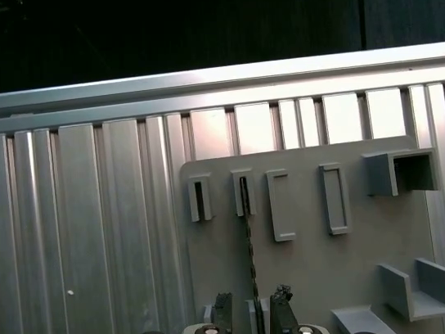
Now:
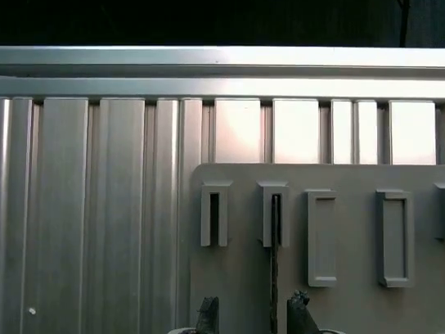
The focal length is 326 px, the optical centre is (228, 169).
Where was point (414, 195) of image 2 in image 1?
[345, 164]
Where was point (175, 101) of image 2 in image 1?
[159, 117]
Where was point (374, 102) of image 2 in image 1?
[310, 99]
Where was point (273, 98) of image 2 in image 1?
[234, 105]
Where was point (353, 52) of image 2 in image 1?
[290, 63]
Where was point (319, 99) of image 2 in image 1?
[269, 101]
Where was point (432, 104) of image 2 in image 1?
[354, 94]
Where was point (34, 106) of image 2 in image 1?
[51, 134]
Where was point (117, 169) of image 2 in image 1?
[122, 174]
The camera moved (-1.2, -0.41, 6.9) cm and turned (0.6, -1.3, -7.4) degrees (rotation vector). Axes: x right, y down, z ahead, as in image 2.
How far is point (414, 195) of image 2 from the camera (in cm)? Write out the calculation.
In image 1: (345, 164)
Lens distortion: small
Corrected for the turn = (345, 164) rotated by (-0.6, 1.3, 7.4) degrees = (353, 183)
Shift in x = 353 - 414 = -61 px
Pixels from centre = 353 - 228 = 125 px
Depth = (focal length * move right - pixels from centre * move ahead) / shift = (326 * (-1.2) - 125 * 6.9) / (-61) = (-391.2 - 862.5) / (-61) = -1253.7 / (-61) = 20.6 cm
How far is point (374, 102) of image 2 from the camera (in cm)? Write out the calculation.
In image 1: (310, 99)
Lens distortion: small
Corrected for the turn = (310, 99) rotated by (-0.6, 1.3, 7.4) degrees = (326, 114)
Shift in x = 326 - 374 = -48 px
Pixels from centre = 326 - 228 = 98 px
Depth = (focal length * move right - pixels from centre * move ahead) / shift = (326 * (-1.2) - 98 * 6.9) / (-48) = (-391.2 - 676.2) / (-48) = -1067.4 / (-48) = 22.2 cm
